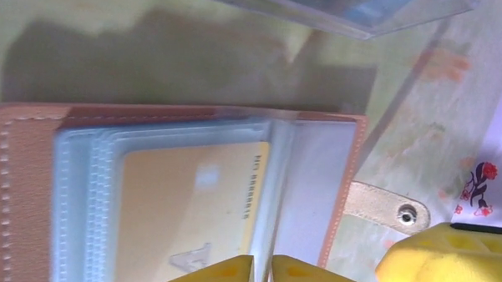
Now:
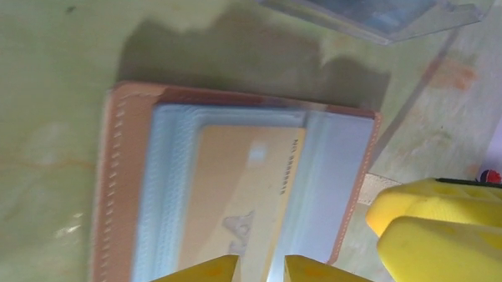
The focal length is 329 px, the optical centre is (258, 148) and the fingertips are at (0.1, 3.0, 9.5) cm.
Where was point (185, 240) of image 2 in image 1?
out of view
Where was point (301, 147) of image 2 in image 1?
[265, 163]
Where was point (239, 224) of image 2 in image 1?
[191, 260]
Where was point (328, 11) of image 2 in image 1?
[292, 2]
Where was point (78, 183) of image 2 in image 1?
out of view
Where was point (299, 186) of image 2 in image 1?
[267, 206]
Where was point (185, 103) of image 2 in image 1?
[101, 126]
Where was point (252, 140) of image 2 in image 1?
[198, 163]
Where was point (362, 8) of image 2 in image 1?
out of view
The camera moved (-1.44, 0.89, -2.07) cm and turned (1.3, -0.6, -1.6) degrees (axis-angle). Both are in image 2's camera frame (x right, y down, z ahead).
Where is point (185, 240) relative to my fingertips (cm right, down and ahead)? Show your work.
Same point in image 1: out of view, so can't triangulate
Estimated depth ≈ 11.1 cm
Right of the camera = (x − centre x) × depth / focal length = (185 − 258) × 11.1 / 329 = -2.5 cm
Down from the camera = (y − centre y) × depth / focal length = (240 − 148) × 11.1 / 329 = 3.1 cm
Offset = (right, down, depth) − fingertips = (-2.5, 3.1, 11.1) − (0.1, 3.0, 9.5) = (-2.6, 0.1, 1.6) cm
If I closed now, would that point be between the fingertips? maybe
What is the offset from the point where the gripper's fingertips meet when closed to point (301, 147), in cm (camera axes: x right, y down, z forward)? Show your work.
Same point in image 1: (265, 163)
Lens distortion: small
Without the rotation = (265, 163) rotated by (-1.3, 0.6, 1.6) degrees = (268, 171)
Shift in x = 268 − 301 = -33 px
Pixels from centre = 268 − 258 = 10 px
Depth = (focal length × move right − pixels from centre × move ahead) / shift = (329 × (-1.44) − 10 × (-2.07)) / (-33) = (-473.76 − (-20.7)) / (-33) = -453.06 / (-33) = 13.7 cm
Right of the camera = (x − centre x) × depth / focal length = (301 − 258) × 13.7 / 329 = 1.8 cm
Down from the camera = (y − centre y) × depth / focal length = (147 − 148) × 13.7 / 329 = 0.0 cm
Offset = (right, down, depth) − fingertips = (1.8, 0.0, 13.7) − (0.1, 3.0, 9.5) = (1.7, -3.0, 4.2) cm
If I closed now, would that point be between the fingertips? no
